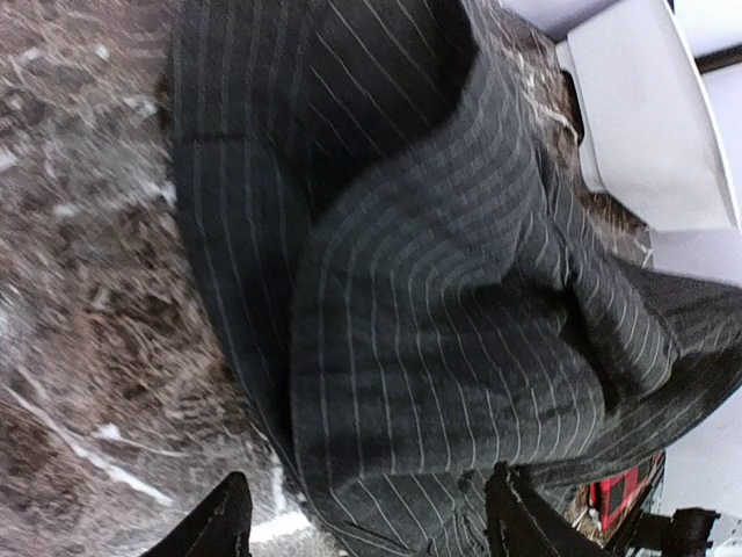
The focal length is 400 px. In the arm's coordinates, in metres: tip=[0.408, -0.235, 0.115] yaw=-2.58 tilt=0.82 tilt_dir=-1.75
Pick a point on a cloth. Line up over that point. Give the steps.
Cloth: at (426, 318)
Where the gripper would land: (259, 432)
Error right in the picture ≈ 0.069 m
Error up in the picture ≈ 0.048 m
Picture right, in the arm's axes = (cos(yaw), sin(yaw)) = (cos(-2.58), sin(-2.58)) = (-0.846, -0.533)
Picture up, in the arm's axes = (-sin(yaw), cos(yaw)) = (0.533, -0.846)
Move = error right * picture right + error up * picture up = 0.069 * (-0.846, -0.533) + 0.048 * (0.533, -0.846) = (-0.033, -0.077) m
Goal = tip + move = (0.408, -0.235) + (-0.033, -0.077) = (0.375, -0.312) m
Distance to move = sqrt((-0.033)^2 + (-0.077)^2) = 0.084 m
Lined up before moving (within 0.02 m)? 0.084 >= 0.02, so no
